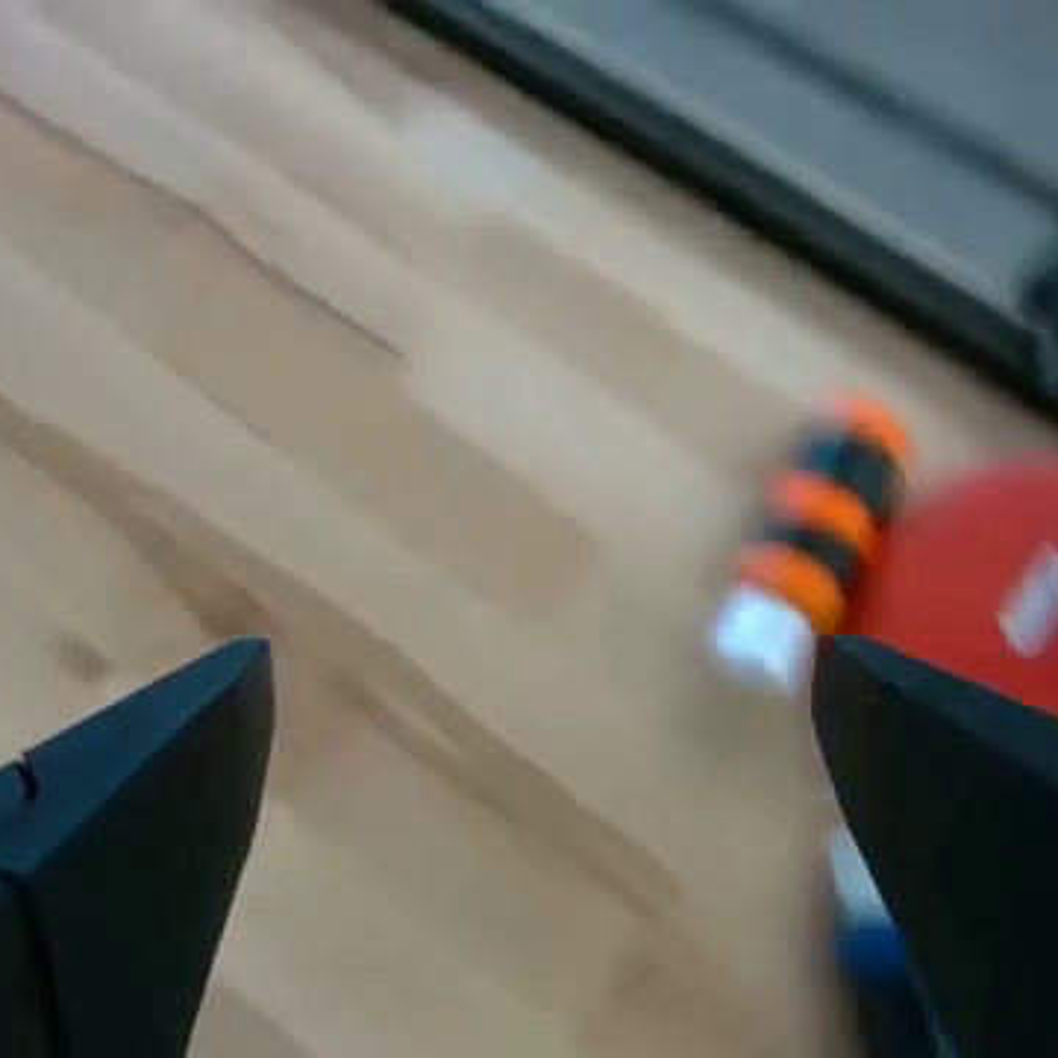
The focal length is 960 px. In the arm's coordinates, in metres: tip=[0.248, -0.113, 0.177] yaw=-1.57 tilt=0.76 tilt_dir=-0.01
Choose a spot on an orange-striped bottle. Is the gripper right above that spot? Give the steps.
Orange-striped bottle: at (815, 545)
Where the gripper would land: (510, 831)
Gap right in the image ~ 0.094 m
Gap up in the image ~ 0.081 m
Image right, in the arm's axes = (cos(yaw), sin(yaw)) = (cos(-1.57), sin(-1.57)) = (0.001, -1.000)
Image up, in the arm's axes = (-sin(yaw), cos(yaw)) = (1.000, 0.001)
Move = gap right * image right + gap up * image up = 0.094 * (0.001, -1.000) + 0.081 * (1.000, 0.001) = (0.081, -0.094) m
Target = tip + move = (0.248, -0.113) + (0.081, -0.094) = (0.329, -0.207) m
Length of the move = sqrt(0.081**2 + (-0.094)**2) = 0.124 m
Lined up (within 0.02 m)? 0.124 >= 0.02, so no
